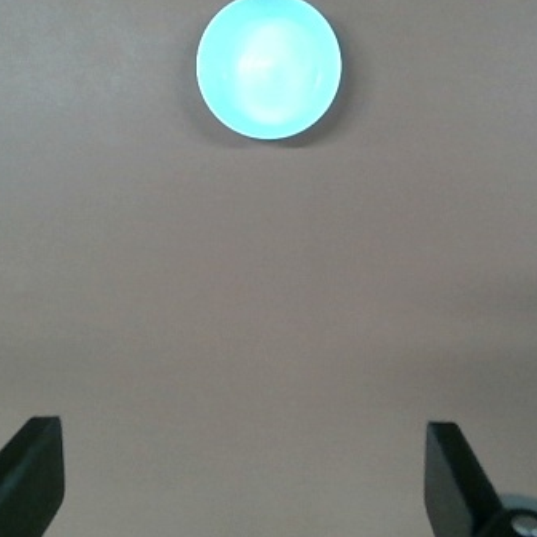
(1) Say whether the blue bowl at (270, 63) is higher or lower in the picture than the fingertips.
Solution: Higher
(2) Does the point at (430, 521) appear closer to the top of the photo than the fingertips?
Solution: No
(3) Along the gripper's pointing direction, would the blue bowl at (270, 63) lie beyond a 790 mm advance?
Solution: No
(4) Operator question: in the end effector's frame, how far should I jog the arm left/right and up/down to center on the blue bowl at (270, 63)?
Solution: Left 2 mm, up 144 mm
